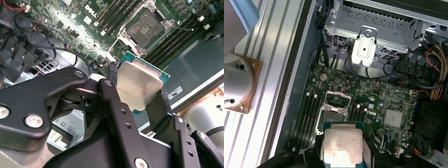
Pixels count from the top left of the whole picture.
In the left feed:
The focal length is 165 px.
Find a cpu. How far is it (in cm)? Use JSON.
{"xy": [136, 86], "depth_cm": 14.8}
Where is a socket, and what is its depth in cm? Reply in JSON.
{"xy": [146, 29], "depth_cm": 33.0}
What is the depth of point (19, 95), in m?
0.07
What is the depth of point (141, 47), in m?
0.35
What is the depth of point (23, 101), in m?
0.07
